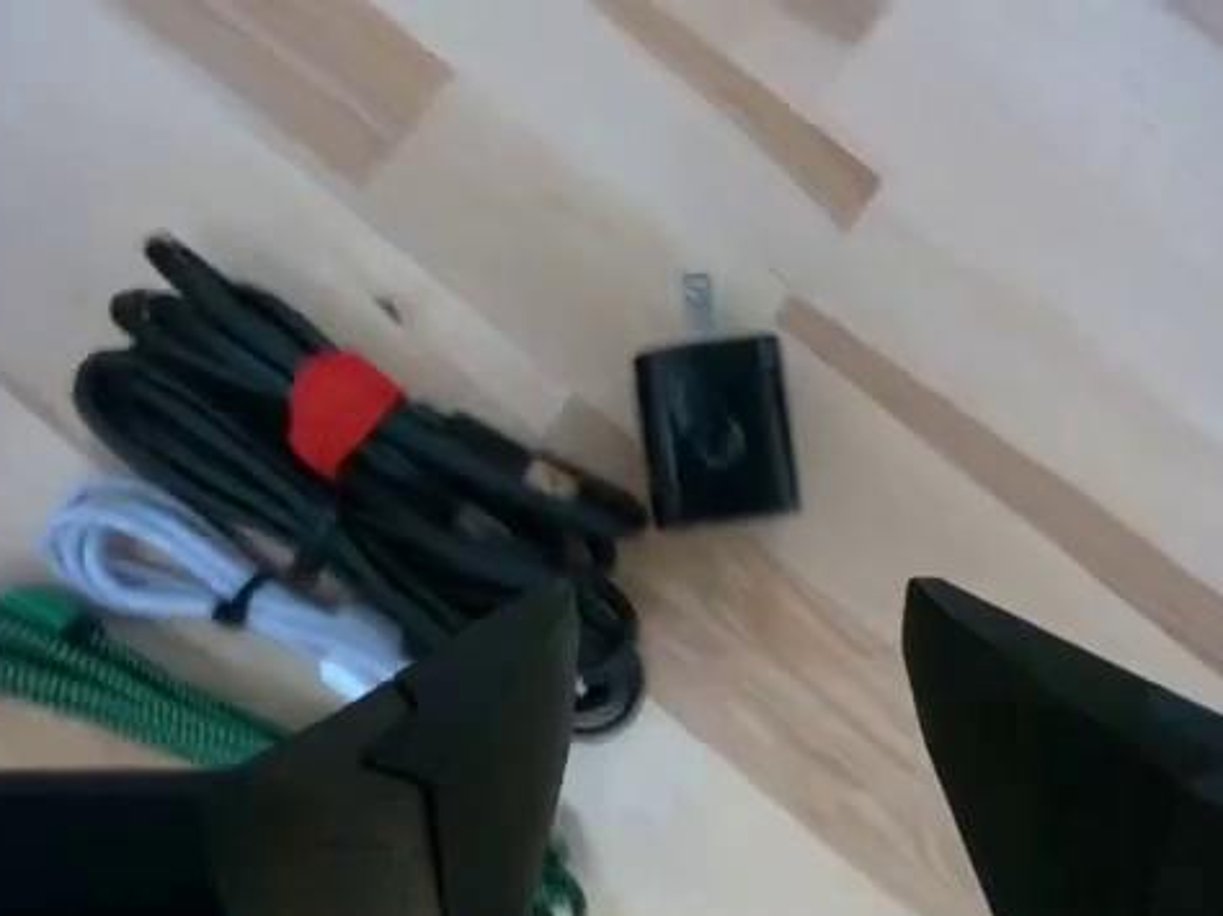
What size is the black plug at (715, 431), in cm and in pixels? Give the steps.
Physical span ≈ 3.6 cm
Edges: (704, 340), (727, 517)
Span in the image = √((727 - 704)² + (517 - 340)²) = 178 px
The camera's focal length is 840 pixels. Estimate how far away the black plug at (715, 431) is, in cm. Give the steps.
Distance from the camera = focal length × physical span / span in the image = 840 × 3.6 / 178 = 17.0 cm
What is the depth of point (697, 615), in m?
0.203
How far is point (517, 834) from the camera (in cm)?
8.1
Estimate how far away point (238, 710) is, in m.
0.197
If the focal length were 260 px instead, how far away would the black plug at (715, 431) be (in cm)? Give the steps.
Distance from the camera = focal length × physical span / span in the image = 260 × 3.6 / 178 = 5.3 cm
